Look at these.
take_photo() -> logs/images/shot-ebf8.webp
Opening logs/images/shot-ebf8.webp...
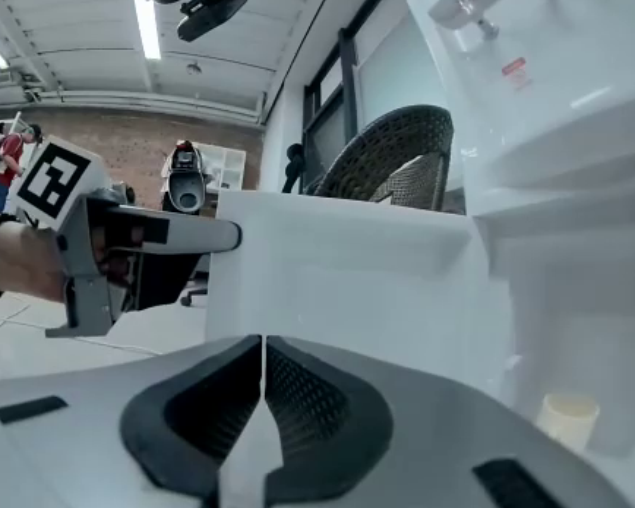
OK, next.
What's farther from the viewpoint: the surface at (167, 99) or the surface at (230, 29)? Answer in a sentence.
The surface at (167, 99) is further away.
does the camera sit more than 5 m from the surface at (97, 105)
nope
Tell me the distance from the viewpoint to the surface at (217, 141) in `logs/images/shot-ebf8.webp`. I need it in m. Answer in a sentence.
Its depth is about 2.96 m.
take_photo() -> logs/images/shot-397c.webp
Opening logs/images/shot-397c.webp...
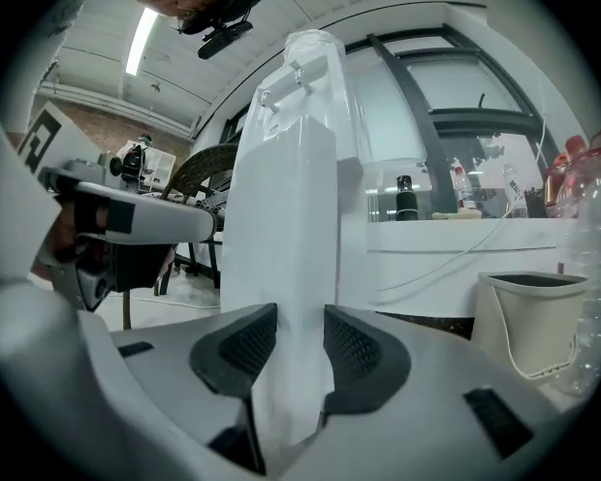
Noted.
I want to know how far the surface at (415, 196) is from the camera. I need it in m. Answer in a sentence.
It's 0.53 m away.
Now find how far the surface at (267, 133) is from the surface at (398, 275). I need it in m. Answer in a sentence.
The distance is about 0.54 m.
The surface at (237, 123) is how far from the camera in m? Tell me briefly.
Roughly 2.12 m.
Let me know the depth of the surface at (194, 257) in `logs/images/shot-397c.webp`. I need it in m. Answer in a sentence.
I'd say 1.11 m.
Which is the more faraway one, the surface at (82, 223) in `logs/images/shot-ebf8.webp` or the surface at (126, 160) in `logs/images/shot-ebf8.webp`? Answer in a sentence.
My answer is the surface at (126, 160) in `logs/images/shot-ebf8.webp`.
